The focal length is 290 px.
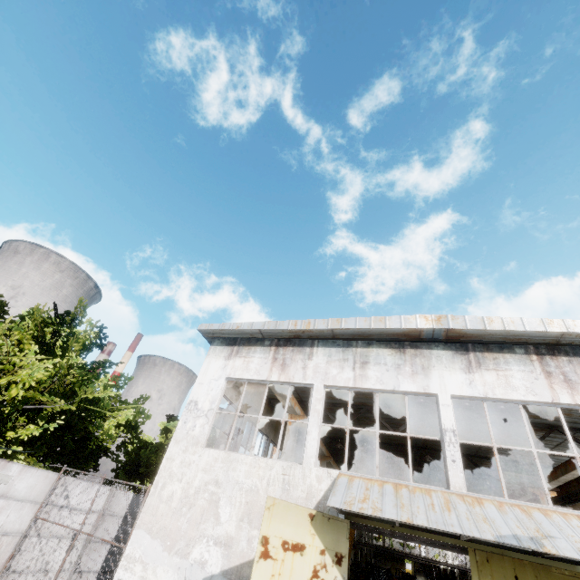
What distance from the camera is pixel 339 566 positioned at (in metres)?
7.08

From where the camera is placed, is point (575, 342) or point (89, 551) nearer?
point (575, 342)

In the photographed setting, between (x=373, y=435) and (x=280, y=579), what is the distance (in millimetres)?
16159

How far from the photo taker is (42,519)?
10164 mm

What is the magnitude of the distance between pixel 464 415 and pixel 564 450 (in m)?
6.35

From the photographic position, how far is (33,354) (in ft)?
33.6

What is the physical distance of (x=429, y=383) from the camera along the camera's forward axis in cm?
961

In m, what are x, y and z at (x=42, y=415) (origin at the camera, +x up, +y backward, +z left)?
(-4.85, -11.20, 9.57)

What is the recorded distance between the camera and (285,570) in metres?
6.27

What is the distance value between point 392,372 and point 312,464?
4.02 metres

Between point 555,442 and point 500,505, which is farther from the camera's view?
point 555,442

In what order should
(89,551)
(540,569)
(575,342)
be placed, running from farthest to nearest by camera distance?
(89,551) > (575,342) > (540,569)

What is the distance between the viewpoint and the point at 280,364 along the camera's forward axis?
1157 centimetres

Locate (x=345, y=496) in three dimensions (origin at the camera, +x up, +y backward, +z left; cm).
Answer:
(-516, -726, -139)

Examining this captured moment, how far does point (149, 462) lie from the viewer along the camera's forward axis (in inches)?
636

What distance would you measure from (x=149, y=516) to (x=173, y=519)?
91 centimetres

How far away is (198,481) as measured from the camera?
9.47 metres

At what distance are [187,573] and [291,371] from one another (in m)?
6.37

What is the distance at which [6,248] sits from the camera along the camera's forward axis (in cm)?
6869

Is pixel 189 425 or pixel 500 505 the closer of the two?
pixel 500 505

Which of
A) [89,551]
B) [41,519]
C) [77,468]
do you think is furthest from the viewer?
[77,468]

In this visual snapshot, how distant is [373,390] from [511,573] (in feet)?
16.5

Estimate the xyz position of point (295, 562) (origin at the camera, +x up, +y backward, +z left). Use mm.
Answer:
(-6082, -6477, -132)
